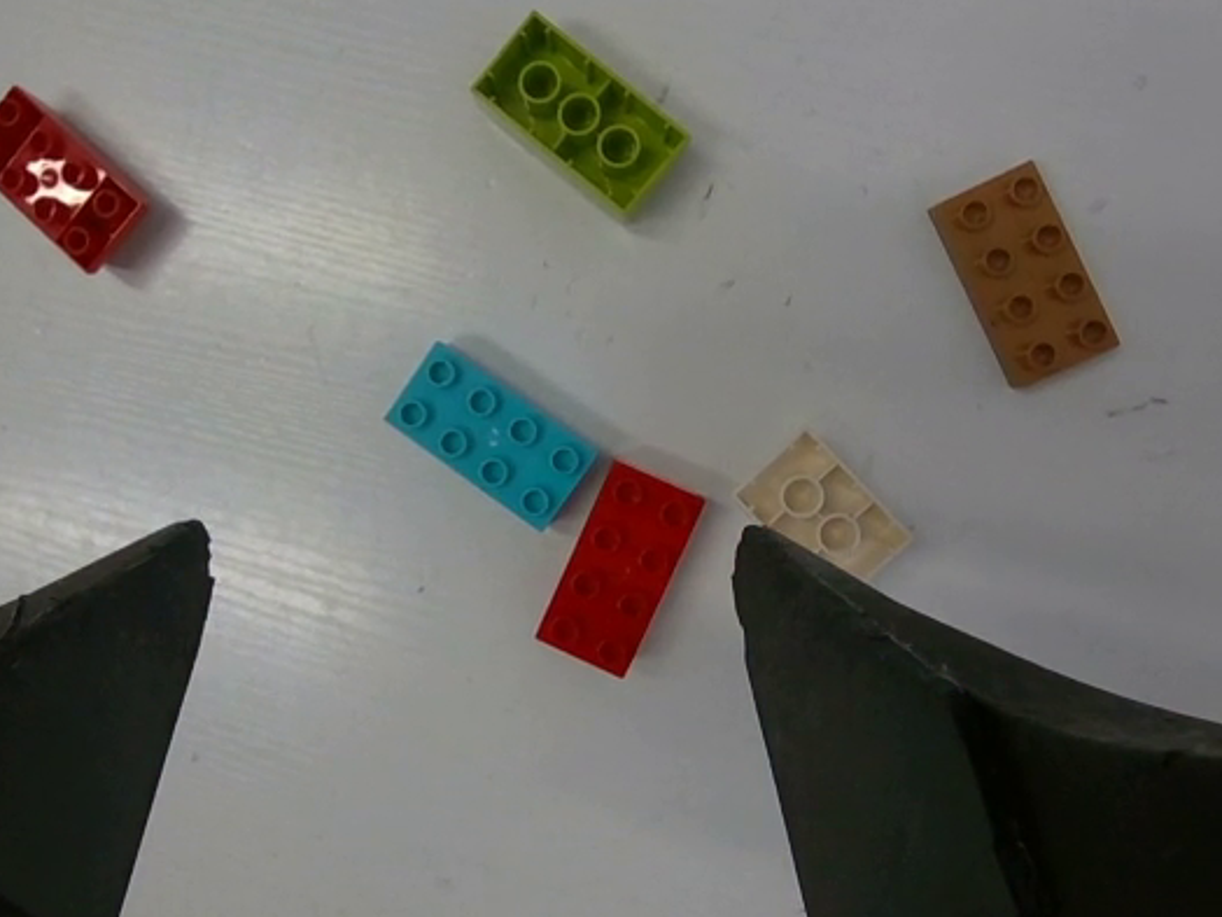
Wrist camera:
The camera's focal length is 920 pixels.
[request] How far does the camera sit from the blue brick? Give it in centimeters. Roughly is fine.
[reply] 29
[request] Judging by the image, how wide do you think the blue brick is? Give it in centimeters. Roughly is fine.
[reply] 3
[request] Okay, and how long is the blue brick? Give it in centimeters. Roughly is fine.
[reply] 6
